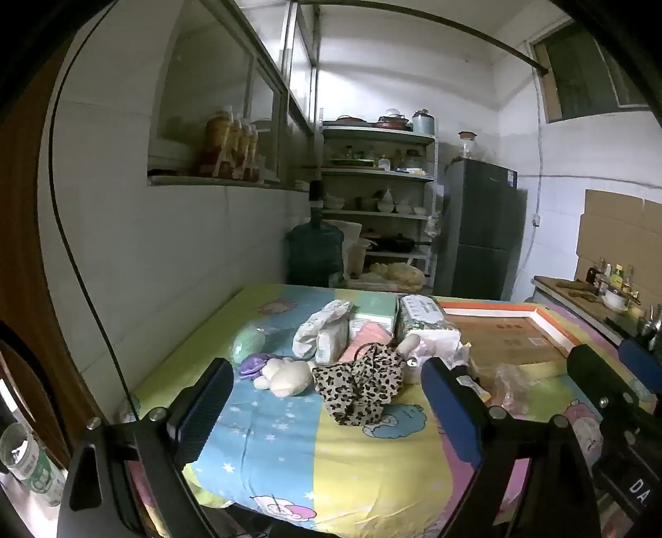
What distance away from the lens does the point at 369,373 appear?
269 millimetres

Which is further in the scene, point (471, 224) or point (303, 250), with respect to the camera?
point (471, 224)

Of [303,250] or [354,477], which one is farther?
[303,250]

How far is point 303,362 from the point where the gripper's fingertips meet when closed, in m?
0.174

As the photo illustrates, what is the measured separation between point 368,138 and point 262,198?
179.5cm

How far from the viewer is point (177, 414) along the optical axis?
0.064 m

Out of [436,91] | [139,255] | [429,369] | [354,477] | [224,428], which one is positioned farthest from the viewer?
[436,91]

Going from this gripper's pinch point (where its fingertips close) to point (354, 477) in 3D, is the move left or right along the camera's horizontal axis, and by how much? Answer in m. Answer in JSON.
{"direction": "right", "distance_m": 0.024}

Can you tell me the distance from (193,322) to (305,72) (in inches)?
104.57

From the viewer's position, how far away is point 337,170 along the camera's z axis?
1.956 m

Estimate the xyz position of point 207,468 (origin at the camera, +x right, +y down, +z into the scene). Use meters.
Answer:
(-0.116, 0.171, 0.177)

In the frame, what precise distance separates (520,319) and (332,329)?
47.5 cm

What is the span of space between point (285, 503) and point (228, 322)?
362 mm

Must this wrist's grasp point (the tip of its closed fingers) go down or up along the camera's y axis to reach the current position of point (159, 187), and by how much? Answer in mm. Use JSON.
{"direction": "up", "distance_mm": 188}

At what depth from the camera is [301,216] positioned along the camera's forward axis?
151.7 cm

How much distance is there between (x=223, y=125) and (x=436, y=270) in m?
2.339

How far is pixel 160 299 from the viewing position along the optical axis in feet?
1.091

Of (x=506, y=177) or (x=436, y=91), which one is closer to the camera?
(x=506, y=177)

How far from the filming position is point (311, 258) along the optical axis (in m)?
1.169

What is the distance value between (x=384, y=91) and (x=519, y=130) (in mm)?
1425

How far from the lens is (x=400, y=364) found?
27.0 cm

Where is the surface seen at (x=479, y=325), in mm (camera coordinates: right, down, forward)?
(312, 75, 457)

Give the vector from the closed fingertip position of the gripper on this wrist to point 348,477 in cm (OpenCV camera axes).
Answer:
(1.9, 13.6, 5.3)

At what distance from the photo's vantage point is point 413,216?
2024 mm

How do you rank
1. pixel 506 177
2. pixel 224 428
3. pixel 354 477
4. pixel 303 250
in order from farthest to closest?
1. pixel 506 177
2. pixel 303 250
3. pixel 224 428
4. pixel 354 477

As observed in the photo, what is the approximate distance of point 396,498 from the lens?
16.0cm

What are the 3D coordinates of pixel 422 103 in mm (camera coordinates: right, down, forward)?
(956, -1896, 1953)
